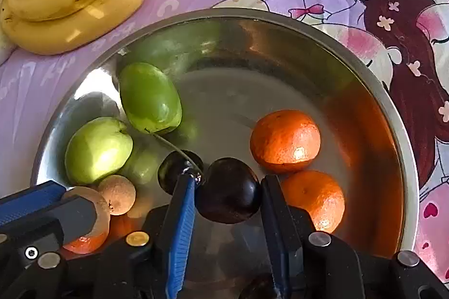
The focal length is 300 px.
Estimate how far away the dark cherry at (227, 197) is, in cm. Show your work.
Physical size ≈ 2.7 cm
Endpoints: (216, 222), (244, 163)
Size in pixels = √((244 - 216)² + (222 - 163)²) = 65 px
Distance = focal length · physical size / size in pixels = 300 · 2.7 / 65 = 12.5 cm
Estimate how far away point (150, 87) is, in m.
0.178
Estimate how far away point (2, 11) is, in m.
0.239
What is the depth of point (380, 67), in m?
0.174
